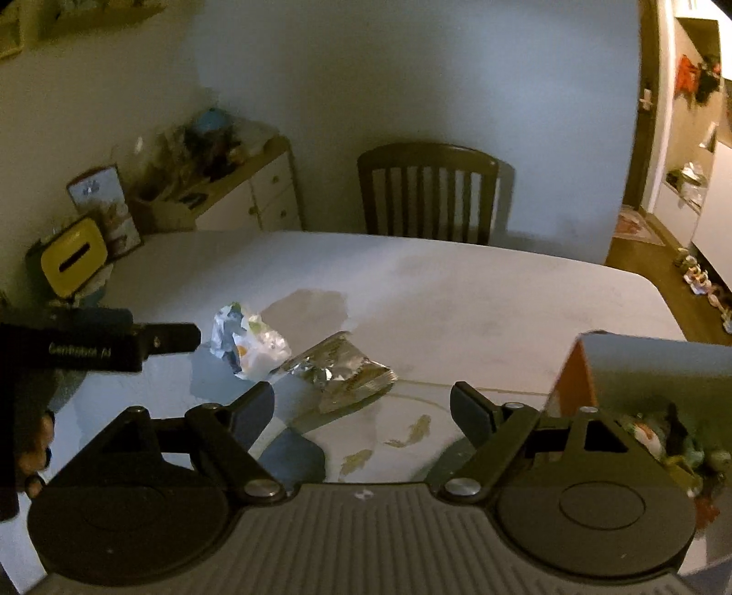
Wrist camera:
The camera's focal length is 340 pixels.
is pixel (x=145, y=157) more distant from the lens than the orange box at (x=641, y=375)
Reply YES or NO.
YES
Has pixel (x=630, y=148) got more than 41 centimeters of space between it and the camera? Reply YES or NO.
YES
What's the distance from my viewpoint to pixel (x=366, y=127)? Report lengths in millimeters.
1034 millimeters, roughly.
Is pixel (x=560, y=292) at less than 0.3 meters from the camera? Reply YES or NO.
NO
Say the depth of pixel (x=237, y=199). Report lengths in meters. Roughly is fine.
The depth is 0.88 meters.
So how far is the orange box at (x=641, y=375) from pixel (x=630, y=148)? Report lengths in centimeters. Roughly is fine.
Looks like 106 centimeters.
